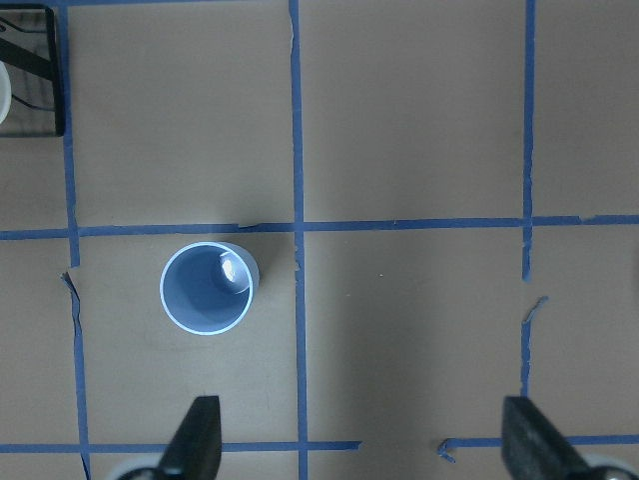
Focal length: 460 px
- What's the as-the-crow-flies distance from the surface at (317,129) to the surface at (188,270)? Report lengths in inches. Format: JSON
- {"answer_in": 7.6}
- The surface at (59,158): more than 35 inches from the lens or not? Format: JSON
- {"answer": false}
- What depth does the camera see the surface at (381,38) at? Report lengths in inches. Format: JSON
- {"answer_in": 18.7}
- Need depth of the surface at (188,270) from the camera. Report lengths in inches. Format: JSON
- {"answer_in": 17.3}
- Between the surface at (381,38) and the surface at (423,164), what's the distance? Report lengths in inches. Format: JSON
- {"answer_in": 5.3}
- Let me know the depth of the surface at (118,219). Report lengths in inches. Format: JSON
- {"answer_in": 19.3}
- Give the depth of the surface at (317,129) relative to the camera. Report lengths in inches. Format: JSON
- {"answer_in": 19.0}
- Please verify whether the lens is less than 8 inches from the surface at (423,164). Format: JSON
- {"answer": false}
